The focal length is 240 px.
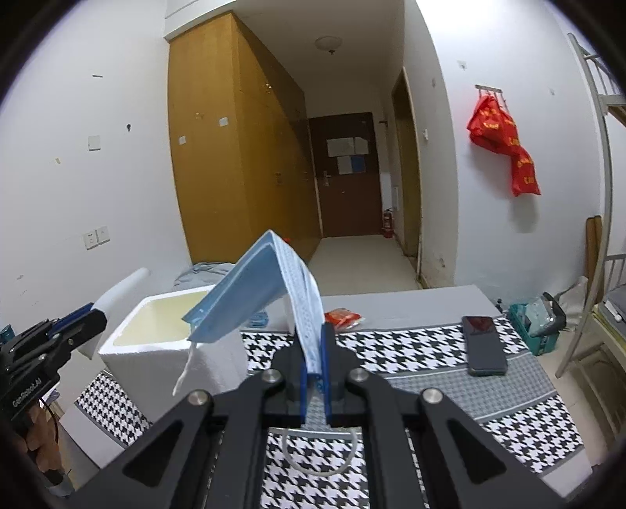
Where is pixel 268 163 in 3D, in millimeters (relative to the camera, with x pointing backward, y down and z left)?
(-1814, -848, 371)

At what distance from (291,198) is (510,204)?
6.650ft

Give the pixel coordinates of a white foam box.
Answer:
[164, 337]

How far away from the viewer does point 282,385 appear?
0.249 feet

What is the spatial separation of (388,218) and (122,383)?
384.8 centimetres

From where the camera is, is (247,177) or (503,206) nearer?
(503,206)

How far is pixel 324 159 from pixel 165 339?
3.79m

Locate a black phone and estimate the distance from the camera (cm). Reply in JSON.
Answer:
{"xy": [483, 345], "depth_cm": 34.3}

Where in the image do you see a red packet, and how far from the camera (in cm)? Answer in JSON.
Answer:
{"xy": [344, 317], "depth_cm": 49.0}

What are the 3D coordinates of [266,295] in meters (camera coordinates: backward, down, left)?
(-0.161, 0.020, 0.032)

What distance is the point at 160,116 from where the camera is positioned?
122.7 centimetres

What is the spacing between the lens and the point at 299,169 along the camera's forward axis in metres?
2.84

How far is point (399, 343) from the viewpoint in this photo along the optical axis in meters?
0.42

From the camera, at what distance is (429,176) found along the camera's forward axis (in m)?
1.59

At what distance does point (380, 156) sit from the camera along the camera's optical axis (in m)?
3.45

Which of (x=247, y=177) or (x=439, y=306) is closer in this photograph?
(x=439, y=306)

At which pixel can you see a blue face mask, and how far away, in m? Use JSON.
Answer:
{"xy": [270, 286], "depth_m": 0.159}

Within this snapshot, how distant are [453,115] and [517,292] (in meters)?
1.24

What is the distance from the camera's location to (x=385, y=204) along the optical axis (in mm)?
3733

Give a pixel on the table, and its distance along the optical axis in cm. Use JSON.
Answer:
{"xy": [430, 352], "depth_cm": 37.9}

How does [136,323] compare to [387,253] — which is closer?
[136,323]

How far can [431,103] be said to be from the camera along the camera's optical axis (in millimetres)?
1185
